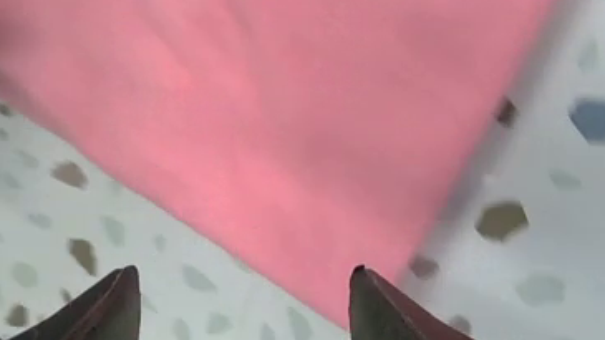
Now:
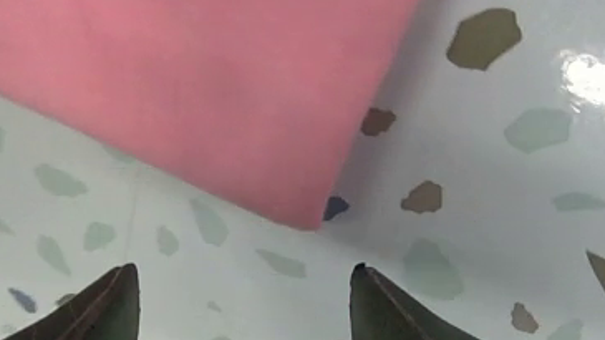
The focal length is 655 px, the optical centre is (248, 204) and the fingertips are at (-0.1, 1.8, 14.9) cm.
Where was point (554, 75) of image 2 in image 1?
[551, 252]
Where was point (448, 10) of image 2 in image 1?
[478, 197]
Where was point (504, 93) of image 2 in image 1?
[516, 260]
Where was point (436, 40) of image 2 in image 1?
[470, 216]
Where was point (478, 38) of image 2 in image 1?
[498, 221]
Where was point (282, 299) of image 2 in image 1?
out of view
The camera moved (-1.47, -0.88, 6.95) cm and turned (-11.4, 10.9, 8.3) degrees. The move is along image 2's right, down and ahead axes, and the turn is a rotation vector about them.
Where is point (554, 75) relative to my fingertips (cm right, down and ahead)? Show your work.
Same point in image 1: (551, 252)
Lens distortion: small
With the camera's turn undone = (551, 252) rotated by (11.4, -10.9, -8.3) degrees = (407, 89)
Parallax in x = 407 - 554 = -147 px
Pixels from centre = 407 - 248 = 159 px
Depth = (focal length * move right - pixels from centre * move ahead) / parallax = (655 * (-1.47) - 159 * 6.95) / (-147) = (-962.85 - 1105.05) / (-147) = -2067.9 / (-147) = 14.1 cm
Right of the camera = (x - centre x) * depth / focal length = (554 - 248) * 14.1 / 655 = 6.6 cm
Down from the camera = (y - centre y) * depth / focal length = (75 - 204) * 14.1 / 655 = -2.8 cm
From the fingertips = (right, down, depth) - fingertips = (6.6, -2.8, 14.1) - (-0.1, 1.8, 14.9) = (6.7, -4.6, -0.8) cm
Is that point where the fingertips would close? no
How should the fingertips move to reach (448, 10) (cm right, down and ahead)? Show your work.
Same point in image 1: (478, 197)
Lens distortion: small
With the camera's turn undone = (478, 197) rotated by (11.4, -10.9, -8.3) degrees = (337, 44)
Parallax in x = 337 - 448 = -111 px
Pixels from centre = 337 - 248 = 89 px
Depth = (focal length * move right - pixels from centre * move ahead) / parallax = (655 * (-1.47) - 89 * 6.95) / (-111) = (-962.85 - 618.55) / (-111) = -1581.4 / (-111) = 14.2 cm
Right of the camera = (x - centre x) * depth / focal length = (448 - 248) * 14.2 / 655 = 4.3 cm
Down from the camera = (y - centre y) * depth / focal length = (10 - 204) * 14.2 / 655 = -4.2 cm
From the fingertips = (right, down, depth) - fingertips = (4.3, -4.2, 14.2) - (-0.1, 1.8, 14.9) = (4.4, -6.0, -0.7) cm
Is that point where the fingertips would close? no
